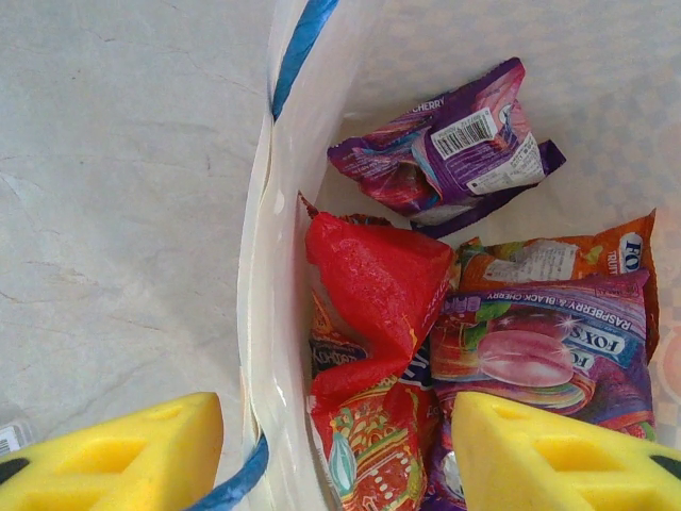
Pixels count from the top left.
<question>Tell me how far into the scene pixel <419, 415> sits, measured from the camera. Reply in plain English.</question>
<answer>Estimated at 0.255 m.</answer>
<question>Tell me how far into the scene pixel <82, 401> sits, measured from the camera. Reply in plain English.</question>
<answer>Estimated at 0.310 m.</answer>
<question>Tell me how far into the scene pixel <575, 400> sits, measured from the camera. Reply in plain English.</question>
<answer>Estimated at 0.225 m.</answer>
